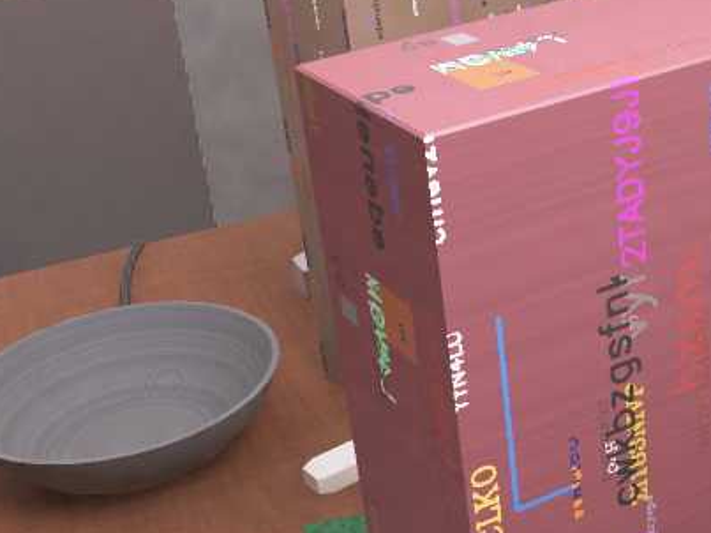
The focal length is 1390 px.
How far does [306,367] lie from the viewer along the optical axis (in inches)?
27.00

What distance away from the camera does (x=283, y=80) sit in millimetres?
605

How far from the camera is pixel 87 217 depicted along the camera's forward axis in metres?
2.869

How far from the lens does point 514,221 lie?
11.31 inches

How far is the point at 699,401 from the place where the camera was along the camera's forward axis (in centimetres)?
32.8

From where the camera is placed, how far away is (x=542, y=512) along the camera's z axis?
318 millimetres

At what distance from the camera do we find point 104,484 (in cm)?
57.4
